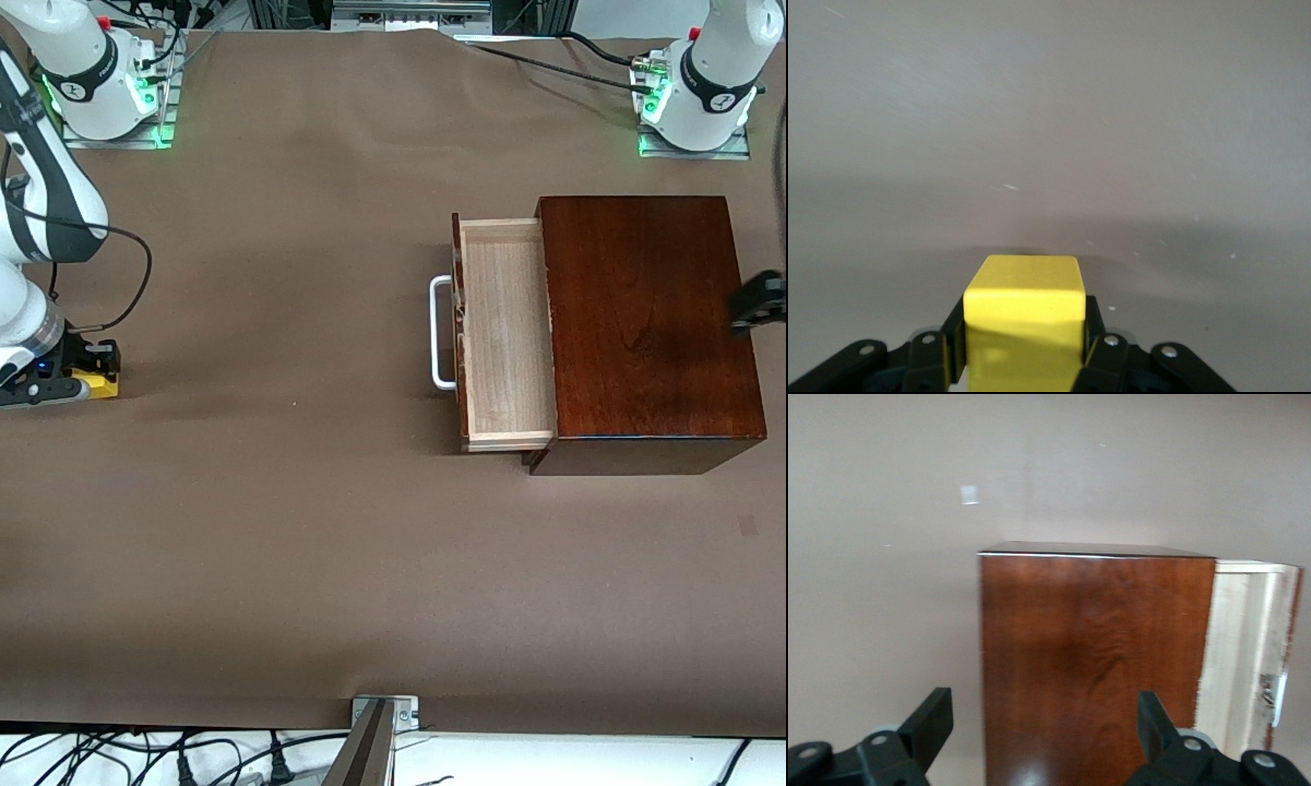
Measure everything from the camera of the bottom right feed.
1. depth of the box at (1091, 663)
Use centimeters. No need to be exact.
~36 cm.
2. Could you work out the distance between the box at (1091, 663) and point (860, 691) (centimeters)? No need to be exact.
~48 cm.
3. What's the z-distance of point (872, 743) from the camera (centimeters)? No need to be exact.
~11 cm.
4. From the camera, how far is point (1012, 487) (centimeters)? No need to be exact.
~52 cm.
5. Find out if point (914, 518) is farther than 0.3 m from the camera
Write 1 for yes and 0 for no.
1
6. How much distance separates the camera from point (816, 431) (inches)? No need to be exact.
~20 in.
